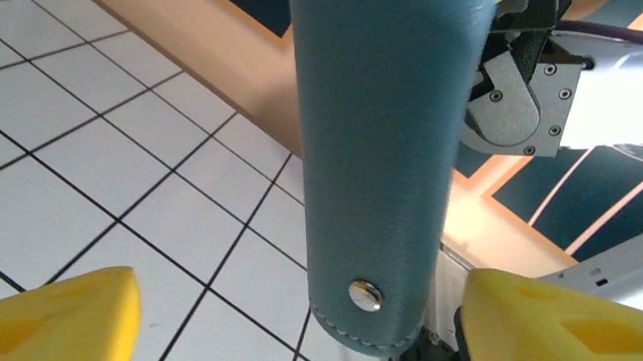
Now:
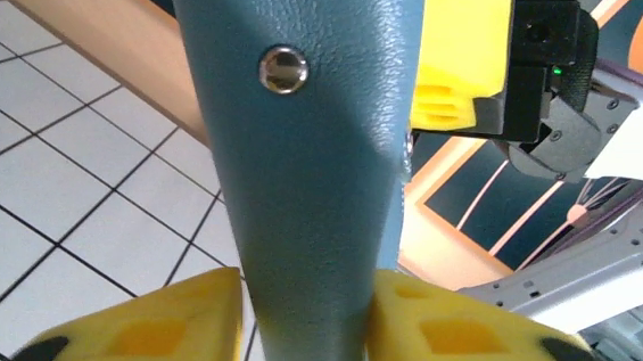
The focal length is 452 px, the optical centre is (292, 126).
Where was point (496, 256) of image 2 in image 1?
[573, 256]
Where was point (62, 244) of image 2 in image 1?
[122, 220]
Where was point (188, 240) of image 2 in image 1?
[244, 223]
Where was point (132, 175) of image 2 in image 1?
[191, 157]
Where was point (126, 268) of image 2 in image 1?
[183, 246]
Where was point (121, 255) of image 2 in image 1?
[178, 234]
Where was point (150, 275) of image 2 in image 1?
[207, 254]
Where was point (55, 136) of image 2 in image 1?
[119, 117]
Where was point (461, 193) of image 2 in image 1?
[534, 186]
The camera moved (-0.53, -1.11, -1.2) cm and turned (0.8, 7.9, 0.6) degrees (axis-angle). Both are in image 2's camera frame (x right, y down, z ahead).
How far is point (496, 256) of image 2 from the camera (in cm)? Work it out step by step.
Same point in image 1: (573, 256)
Lens distortion: small
Corrected for the turn = (573, 256) rotated by (-0.8, -7.9, -0.6) degrees = (495, 251)
Parallax in y = 251 - 256 = -5 px, too small to triangulate
Depth by eye ≈ 73.5 cm
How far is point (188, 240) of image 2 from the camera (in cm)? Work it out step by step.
Same point in image 1: (244, 223)
Lens distortion: small
Corrected for the turn = (244, 223) rotated by (-0.8, -7.9, -0.6) degrees = (180, 233)
Parallax in x = 180 - 188 = -8 px, too small to triangulate
Depth by eye ≈ 49.2 cm
